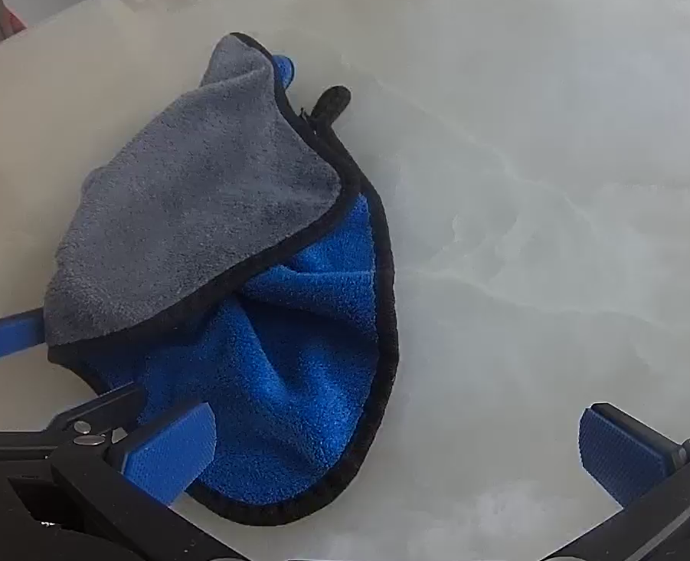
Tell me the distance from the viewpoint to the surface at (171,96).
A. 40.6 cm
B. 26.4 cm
A
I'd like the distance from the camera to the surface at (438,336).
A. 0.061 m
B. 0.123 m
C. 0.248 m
C
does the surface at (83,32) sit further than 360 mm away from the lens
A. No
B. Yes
B
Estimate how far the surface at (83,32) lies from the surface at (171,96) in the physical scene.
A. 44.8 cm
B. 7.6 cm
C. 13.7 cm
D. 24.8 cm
D
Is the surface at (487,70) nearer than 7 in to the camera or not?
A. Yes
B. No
B
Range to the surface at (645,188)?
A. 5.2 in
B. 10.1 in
B
